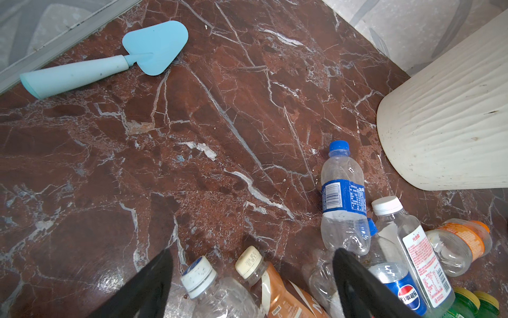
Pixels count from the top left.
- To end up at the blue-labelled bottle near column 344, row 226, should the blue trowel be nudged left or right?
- Right
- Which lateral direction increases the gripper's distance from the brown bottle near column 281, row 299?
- Left
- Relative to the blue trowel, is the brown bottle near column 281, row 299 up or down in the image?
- Down
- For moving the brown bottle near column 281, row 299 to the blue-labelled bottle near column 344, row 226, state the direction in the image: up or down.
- Up
